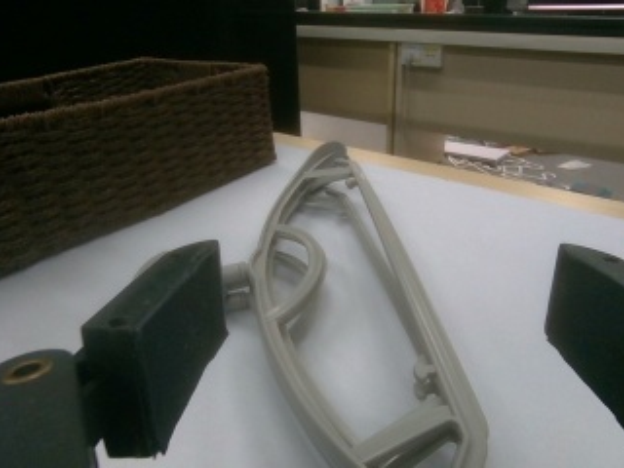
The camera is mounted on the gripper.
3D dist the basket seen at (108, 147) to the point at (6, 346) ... 19 centimeters
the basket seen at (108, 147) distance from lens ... 40 centimeters
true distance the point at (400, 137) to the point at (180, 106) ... 164 centimeters
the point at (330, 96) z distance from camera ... 207 centimeters
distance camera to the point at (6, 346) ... 30 centimeters
